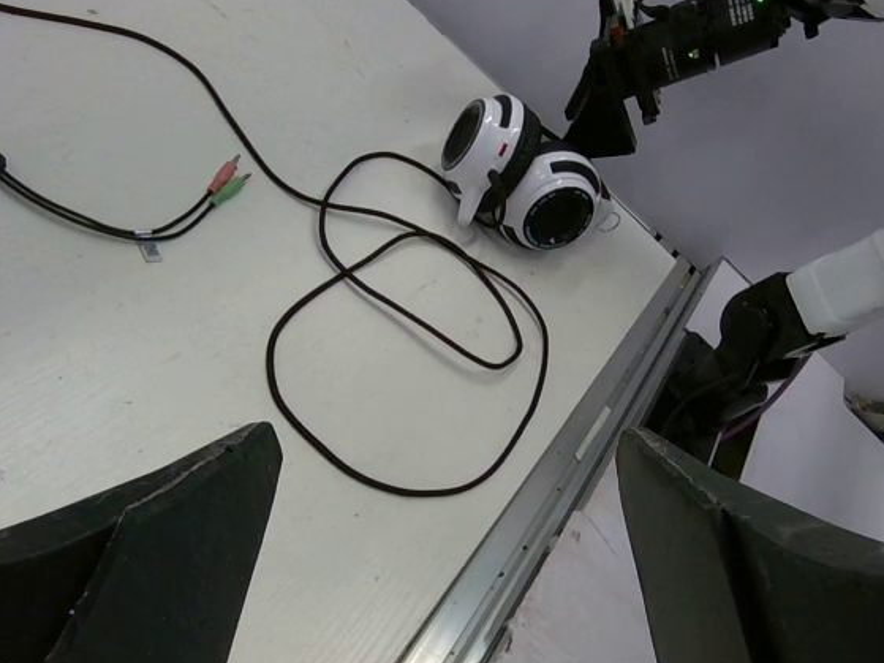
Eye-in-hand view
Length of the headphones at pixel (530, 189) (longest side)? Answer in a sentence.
The physical length of the headphones at pixel (530, 189) comes to roughly 14.5 cm.
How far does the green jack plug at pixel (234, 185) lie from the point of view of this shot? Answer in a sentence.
Relative to the camera, the green jack plug at pixel (234, 185) sits at a depth of 44.5 cm.
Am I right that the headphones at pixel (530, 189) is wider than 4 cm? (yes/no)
yes
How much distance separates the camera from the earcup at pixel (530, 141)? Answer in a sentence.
Measured from the camera, the earcup at pixel (530, 141) is 51.2 cm away.
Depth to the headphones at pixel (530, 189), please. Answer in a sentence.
The range from the camera to the headphones at pixel (530, 189) is 51.9 cm.
